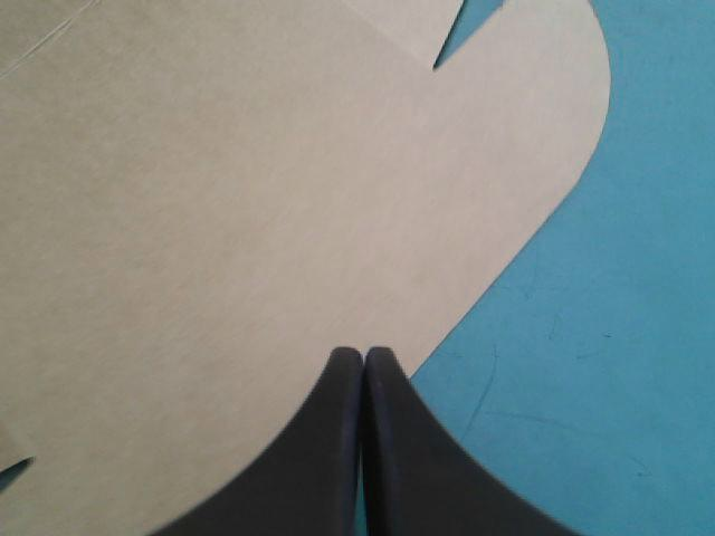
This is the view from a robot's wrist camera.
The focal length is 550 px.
I'm trying to tell which is farther from the camera, the point at (425, 36) or the point at (132, 326).
point at (425, 36)

I'm trying to tell which is farther from the camera, the point at (85, 519) or the point at (387, 225).
point at (387, 225)

depth from camera for the point at (247, 442)
(Unit: centimeters) Leave out the unit.
25.7

What's the camera depth reading for the point at (524, 352), in centimeters? Leave out the unit.
27.7

Camera-to-point at (470, 257) range, in centimeters? Leave out the unit.
29.2

how far is it the point at (85, 519) to the point at (425, 36)
(Unit: centimeters) Leave out the unit.
30.9

